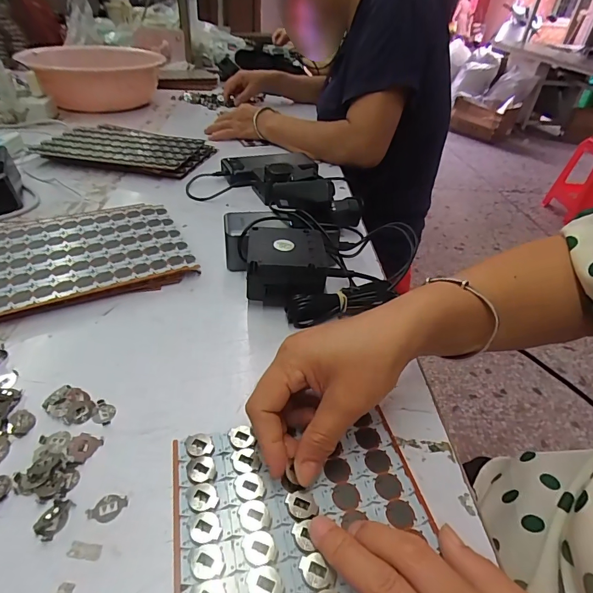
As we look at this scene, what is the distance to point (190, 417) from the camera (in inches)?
11.78

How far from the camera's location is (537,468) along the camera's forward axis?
0.34 meters

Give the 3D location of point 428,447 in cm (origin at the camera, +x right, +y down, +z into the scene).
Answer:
(9.7, 11.2, 29.0)

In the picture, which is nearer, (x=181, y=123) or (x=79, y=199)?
(x=79, y=199)

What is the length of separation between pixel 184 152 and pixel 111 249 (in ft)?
1.08

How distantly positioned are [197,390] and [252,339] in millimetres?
73

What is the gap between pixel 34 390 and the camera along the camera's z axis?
0.31 metres

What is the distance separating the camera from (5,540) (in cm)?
22.8

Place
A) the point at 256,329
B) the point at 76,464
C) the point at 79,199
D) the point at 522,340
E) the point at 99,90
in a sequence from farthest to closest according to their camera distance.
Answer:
the point at 99,90 > the point at 79,199 > the point at 256,329 > the point at 522,340 > the point at 76,464

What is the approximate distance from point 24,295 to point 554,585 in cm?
47.4

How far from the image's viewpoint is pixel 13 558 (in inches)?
8.73

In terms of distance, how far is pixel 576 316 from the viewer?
1.025 ft

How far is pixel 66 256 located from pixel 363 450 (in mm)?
363

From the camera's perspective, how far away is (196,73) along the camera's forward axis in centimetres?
143.8

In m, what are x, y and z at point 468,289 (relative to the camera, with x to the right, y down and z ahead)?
(0.129, -0.005, 0.294)

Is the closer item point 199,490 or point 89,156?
point 199,490

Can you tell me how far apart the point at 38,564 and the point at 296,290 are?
0.871 ft

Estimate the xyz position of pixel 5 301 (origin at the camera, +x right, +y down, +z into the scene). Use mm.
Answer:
(-270, 5, 364)

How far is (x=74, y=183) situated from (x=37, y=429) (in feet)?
1.53

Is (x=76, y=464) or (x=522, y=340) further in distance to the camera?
(x=522, y=340)

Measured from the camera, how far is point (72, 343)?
1.158 feet

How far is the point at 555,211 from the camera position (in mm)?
2334

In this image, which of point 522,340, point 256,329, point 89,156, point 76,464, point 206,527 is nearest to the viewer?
point 206,527
